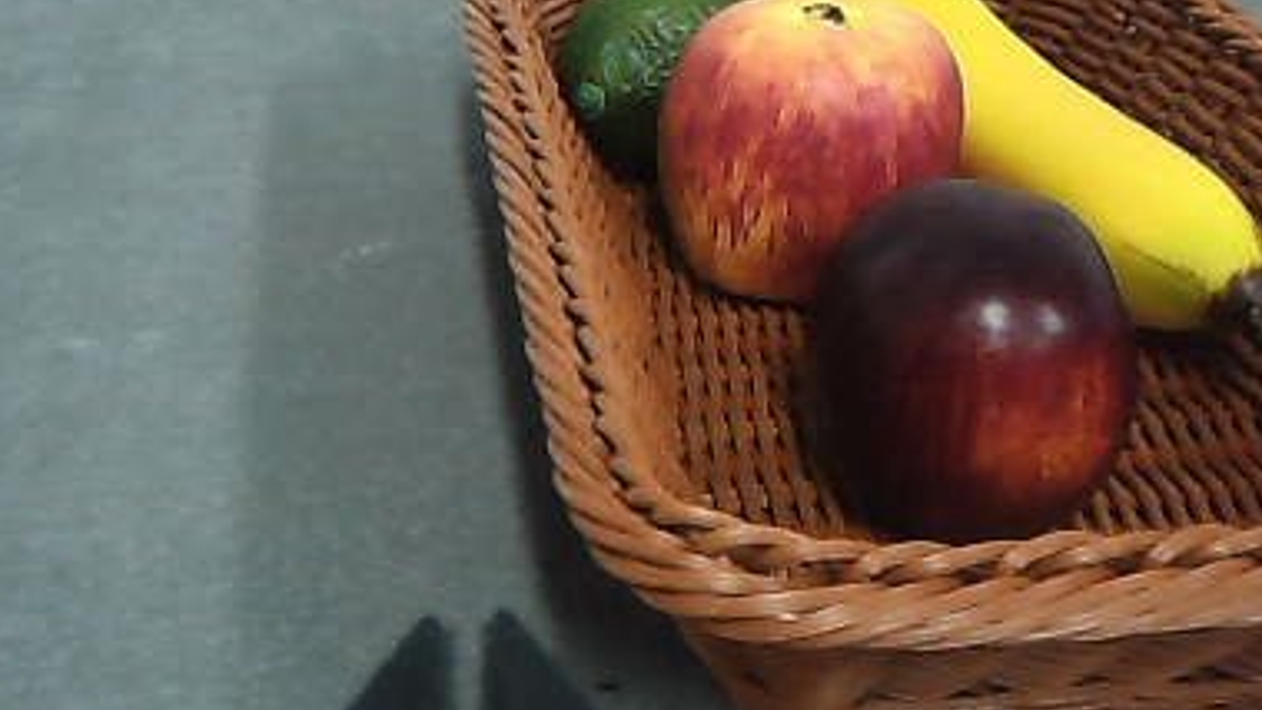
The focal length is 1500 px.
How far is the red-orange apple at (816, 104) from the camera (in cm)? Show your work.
Real span ≈ 7.4 cm
Edge pixels: (675, 233), (918, 13)
Span in the image = √((918 - 675)² + (233 - 13)²) = 328 px
Distance = focal length · real span / span in the image = 1500 · 7.4 / 328 = 33.8 cm
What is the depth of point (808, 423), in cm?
32.9
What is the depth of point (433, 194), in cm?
43.5
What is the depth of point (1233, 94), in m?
0.367
